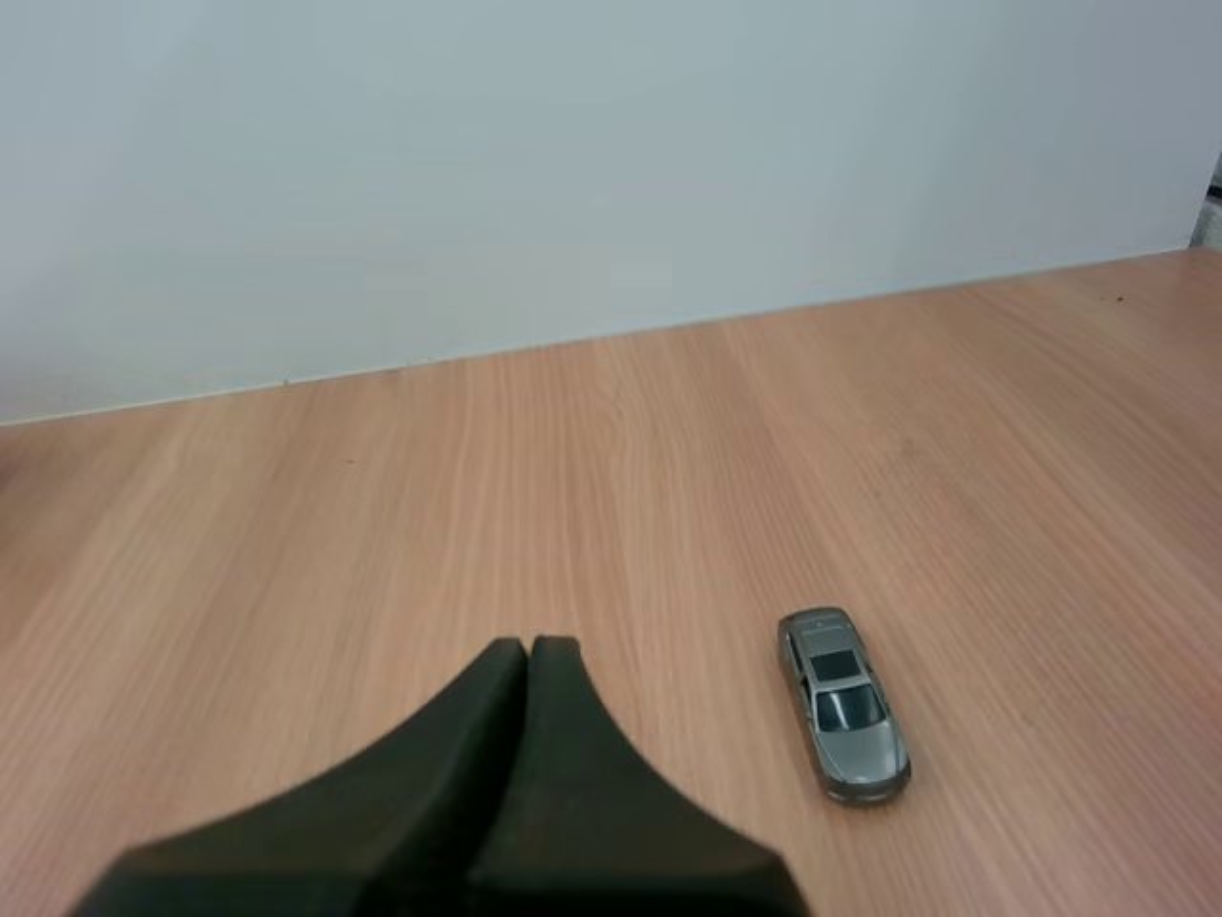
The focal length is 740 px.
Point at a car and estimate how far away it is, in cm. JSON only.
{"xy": [854, 740], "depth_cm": 21.9}
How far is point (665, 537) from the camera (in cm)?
32.4
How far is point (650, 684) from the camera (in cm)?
26.3
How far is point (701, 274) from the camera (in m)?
0.471
